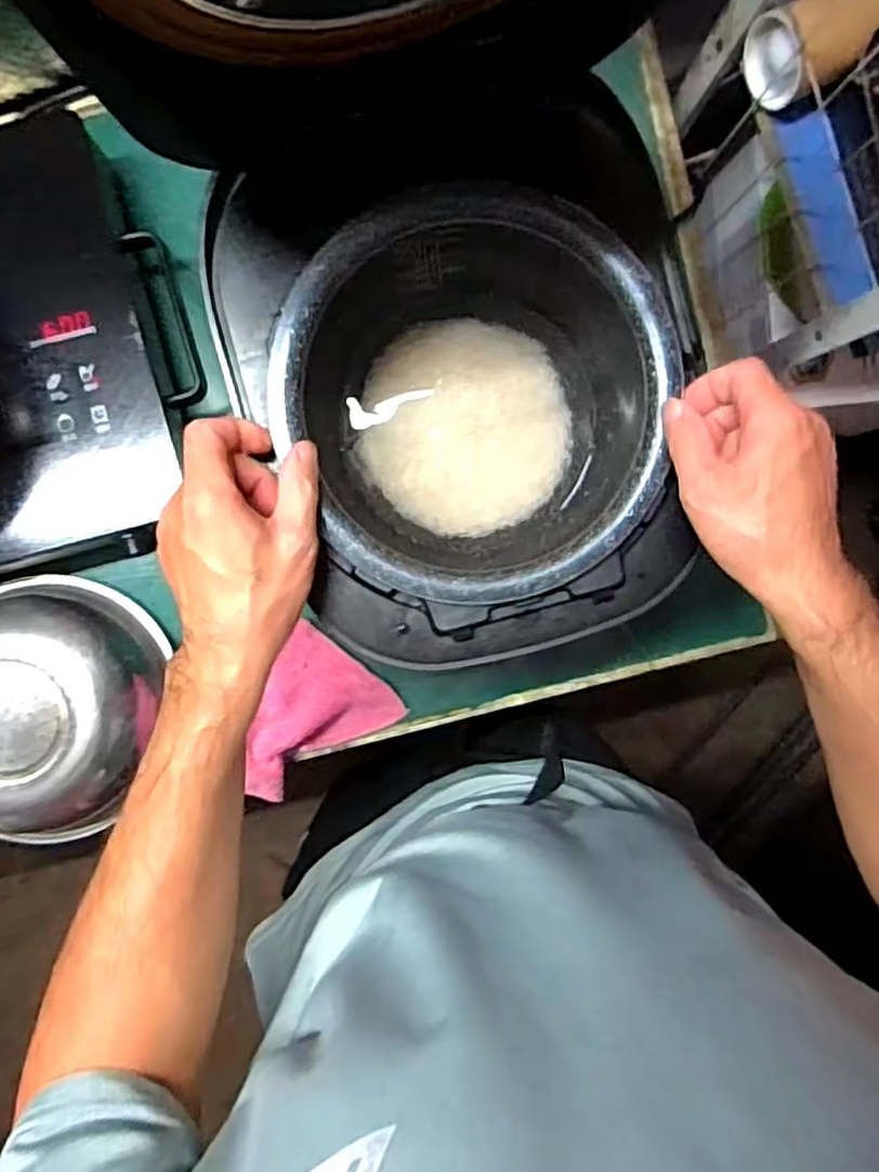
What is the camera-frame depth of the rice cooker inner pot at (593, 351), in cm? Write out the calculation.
Opposite edges: (474, 182), (474, 605)
Real size across the view ~ 27.3 cm
Size in the image = 605 - 182 = 423 px
Focal length ~ 690 px
Depth = focal length * real size / size in the image = 690 * 27.3 / 423 = 44.5 cm
